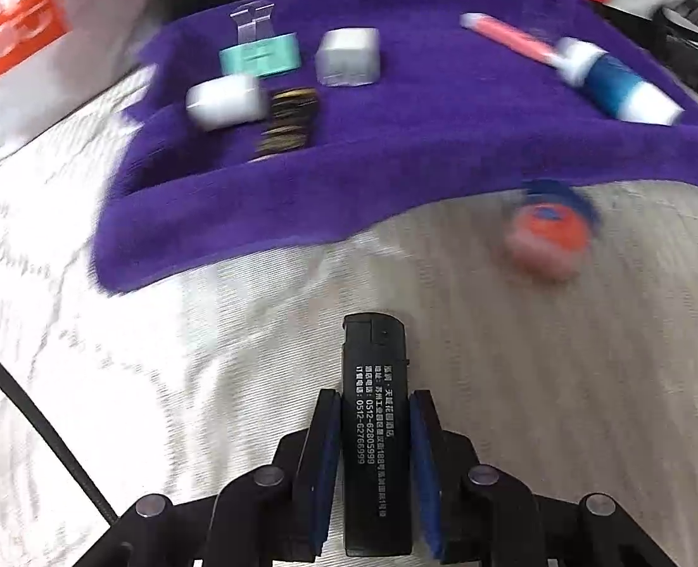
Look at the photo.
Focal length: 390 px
camera depth of pixel <304, 133>: 17.6 cm
pixel <575, 424> distance from lens: 11.4 cm
d(pixel <304, 133>, pixel <623, 111>): 18.2 cm
farthest of pixel <127, 85> and pixel <664, 133>: pixel <127, 85>
farther item, pixel <623, 111> vs pixel <540, 394>: pixel <623, 111>
depth reading for pixel <154, 273>: 15.5 cm
